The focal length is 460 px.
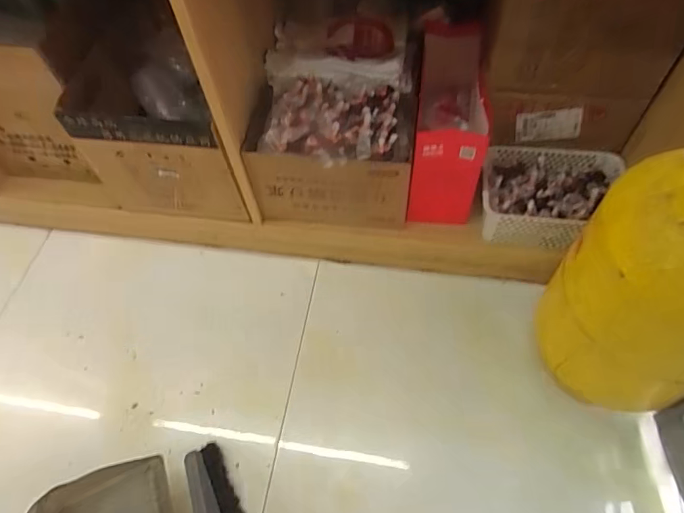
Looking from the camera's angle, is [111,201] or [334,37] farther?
[111,201]

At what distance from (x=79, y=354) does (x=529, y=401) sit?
106.1 centimetres

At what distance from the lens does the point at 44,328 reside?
1143mm

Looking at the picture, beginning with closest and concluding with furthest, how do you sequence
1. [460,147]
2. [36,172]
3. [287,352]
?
1. [460,147]
2. [287,352]
3. [36,172]

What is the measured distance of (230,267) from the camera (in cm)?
119.3

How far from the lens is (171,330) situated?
1.14 meters

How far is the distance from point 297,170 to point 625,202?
22.86 inches

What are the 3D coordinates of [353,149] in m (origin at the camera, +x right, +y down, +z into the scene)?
(0.022, -0.203, 0.871)

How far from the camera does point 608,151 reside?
1.02 m

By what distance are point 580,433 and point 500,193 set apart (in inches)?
20.96

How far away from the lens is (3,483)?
1.07 m

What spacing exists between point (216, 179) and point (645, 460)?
104.0 centimetres

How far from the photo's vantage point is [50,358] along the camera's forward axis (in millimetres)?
1109

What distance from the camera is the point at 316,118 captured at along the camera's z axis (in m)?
0.90

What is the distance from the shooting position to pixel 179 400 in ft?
3.38

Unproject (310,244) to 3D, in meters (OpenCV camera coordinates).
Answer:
(-0.078, -0.030, 1.148)

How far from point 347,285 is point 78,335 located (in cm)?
68.0

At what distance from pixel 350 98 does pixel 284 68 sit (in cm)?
20.1

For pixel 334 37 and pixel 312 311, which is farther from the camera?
pixel 312 311

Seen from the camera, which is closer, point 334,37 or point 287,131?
point 287,131

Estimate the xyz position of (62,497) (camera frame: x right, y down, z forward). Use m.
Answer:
(-0.522, 0.450, 0.855)

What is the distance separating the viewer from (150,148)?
36.86 inches

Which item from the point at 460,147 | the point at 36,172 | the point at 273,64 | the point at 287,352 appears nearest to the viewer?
the point at 460,147
